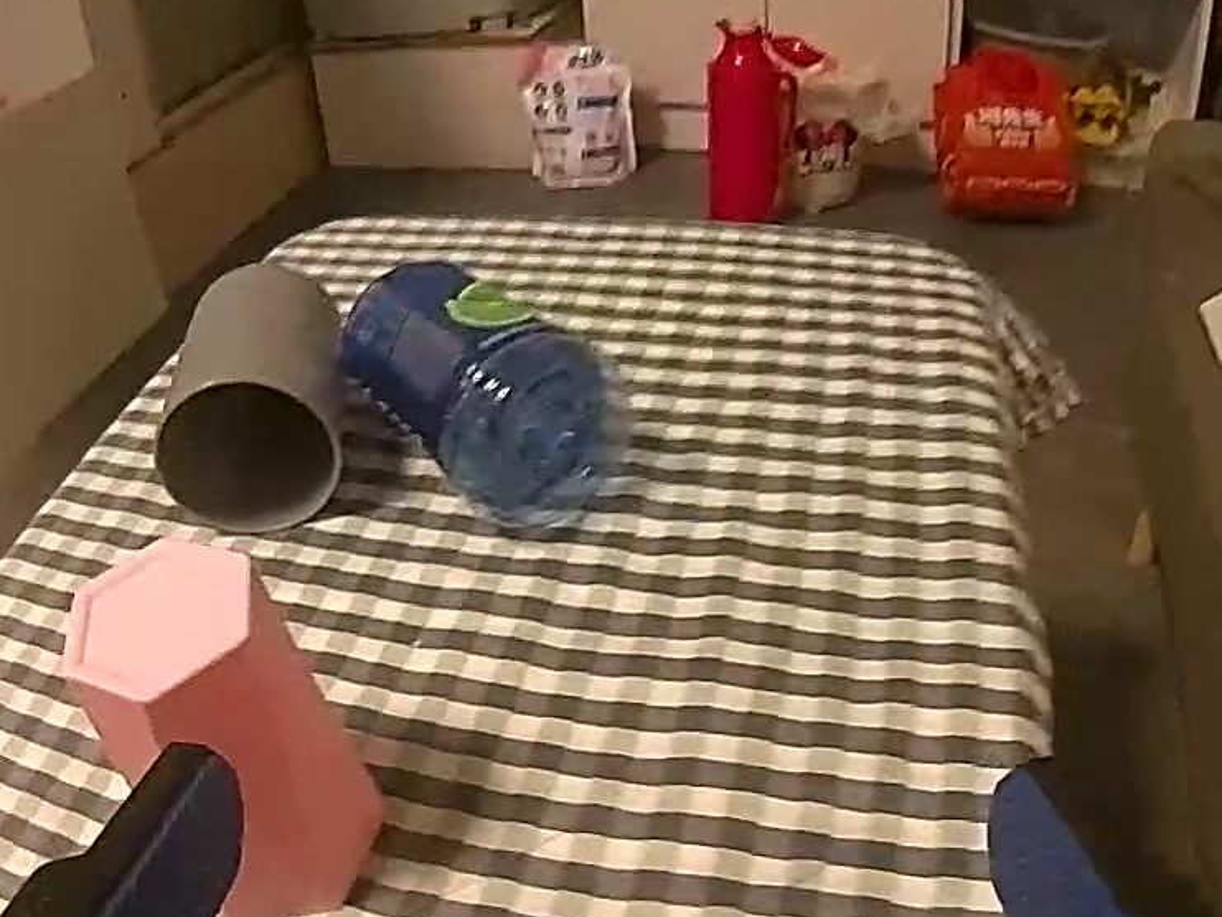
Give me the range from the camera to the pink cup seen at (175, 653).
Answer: 0.208m
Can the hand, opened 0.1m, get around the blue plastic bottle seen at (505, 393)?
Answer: yes
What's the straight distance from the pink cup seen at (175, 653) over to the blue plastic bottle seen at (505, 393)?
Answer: 0.161m
